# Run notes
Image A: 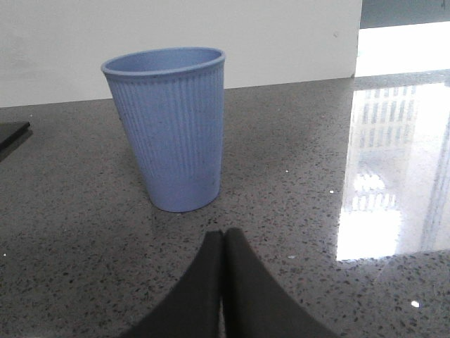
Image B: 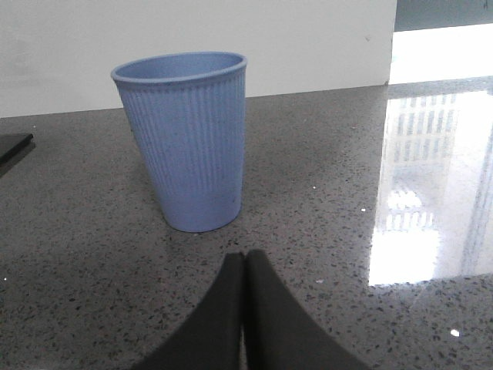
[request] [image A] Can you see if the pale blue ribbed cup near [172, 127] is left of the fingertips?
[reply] yes
